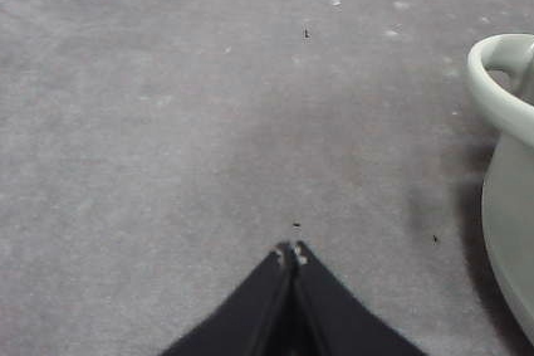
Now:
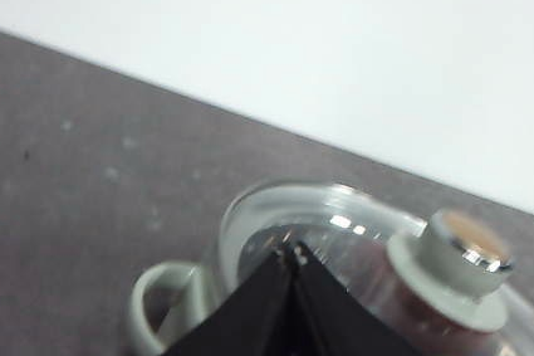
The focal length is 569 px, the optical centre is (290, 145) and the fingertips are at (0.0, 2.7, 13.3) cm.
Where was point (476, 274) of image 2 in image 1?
out of view
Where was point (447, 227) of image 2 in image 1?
out of view
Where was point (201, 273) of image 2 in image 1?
out of view
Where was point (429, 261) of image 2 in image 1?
out of view
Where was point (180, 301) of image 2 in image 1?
[527, 82]
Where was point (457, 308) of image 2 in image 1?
out of view
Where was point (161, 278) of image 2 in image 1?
[496, 53]
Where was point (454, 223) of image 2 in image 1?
out of view
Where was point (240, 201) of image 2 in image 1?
out of view
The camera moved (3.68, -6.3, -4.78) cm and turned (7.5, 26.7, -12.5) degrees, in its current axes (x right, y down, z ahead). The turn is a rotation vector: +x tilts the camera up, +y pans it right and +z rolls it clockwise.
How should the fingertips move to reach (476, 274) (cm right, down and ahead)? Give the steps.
Same point in image 1: out of view, so can't triangulate
Depth: about 27.1 cm
Right of the camera = (x - centre x) * depth / focal length = (476 - 290) * 27.1 / 569 = 8.9 cm
Down from the camera = (y - centre y) * depth / focal length = (274 - 145) * 27.1 / 569 = 6.1 cm
Offset = (right, down, depth) - fingertips = (8.9, 6.1, 27.1) - (0.0, 2.7, 13.3) = (8.9, 3.4, 13.8) cm
Between the fingers? no
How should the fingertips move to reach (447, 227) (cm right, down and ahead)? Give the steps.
Same point in image 1: out of view, so can't triangulate
Depth: about 28.6 cm
Right of the camera = (x - centre x) * depth / focal length = (447 - 290) * 28.6 / 569 = 7.9 cm
Down from the camera = (y - centre y) * depth / focal length = (227 - 145) * 28.6 / 569 = 4.1 cm
Offset = (right, down, depth) - fingertips = (7.9, 4.1, 28.6) - (0.0, 2.7, 13.3) = (7.9, 1.4, 15.3) cm
Between the fingers? no
